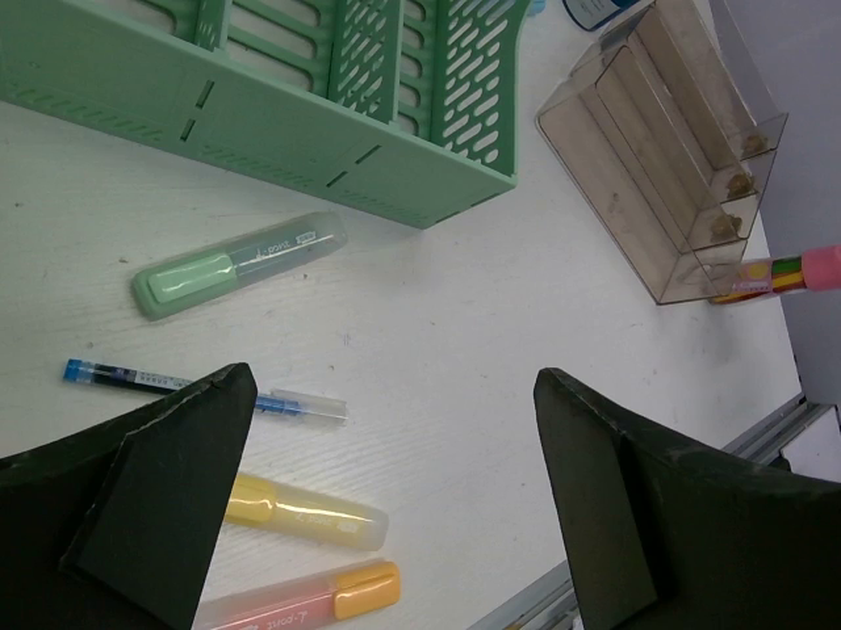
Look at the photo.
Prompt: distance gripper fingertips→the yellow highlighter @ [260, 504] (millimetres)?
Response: The distance separating the yellow highlighter @ [260, 504] from the fingertips is 148 mm.

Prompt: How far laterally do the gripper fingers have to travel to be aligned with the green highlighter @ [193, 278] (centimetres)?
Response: To line the gripper up with the green highlighter @ [193, 278], it needs to move 10.2 cm left.

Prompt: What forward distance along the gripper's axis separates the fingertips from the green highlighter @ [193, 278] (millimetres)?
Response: To be level with the green highlighter @ [193, 278], the gripper must still advance 93 mm.

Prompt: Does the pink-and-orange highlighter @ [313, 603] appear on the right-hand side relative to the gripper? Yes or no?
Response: no

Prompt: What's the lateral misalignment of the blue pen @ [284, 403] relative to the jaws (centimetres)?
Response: Laterally, the blue pen @ [284, 403] lies away from the gripper tips by 6.4 cm left.

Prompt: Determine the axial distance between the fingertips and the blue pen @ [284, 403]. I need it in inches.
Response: Moving straight along its axis, the tool tip reaches the level of the blue pen @ [284, 403] after 2.4 in.

